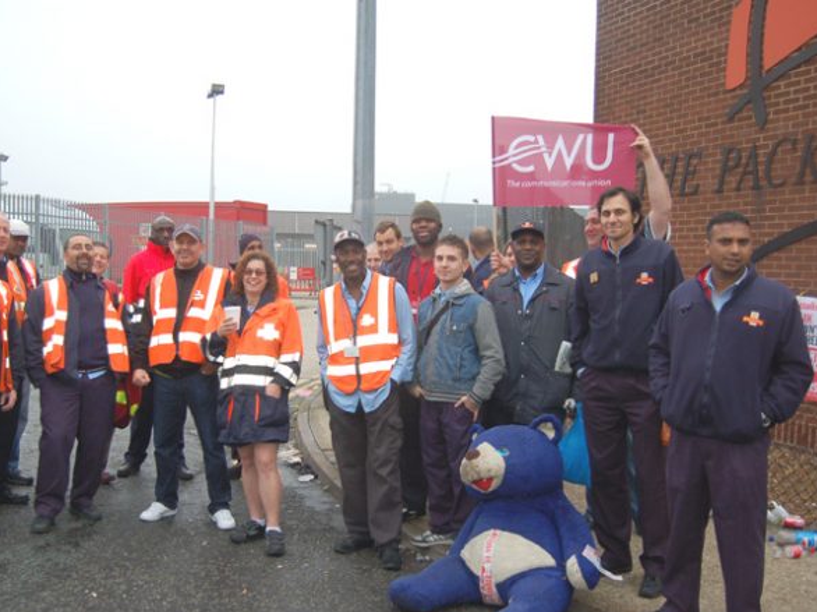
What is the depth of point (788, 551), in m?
4.688
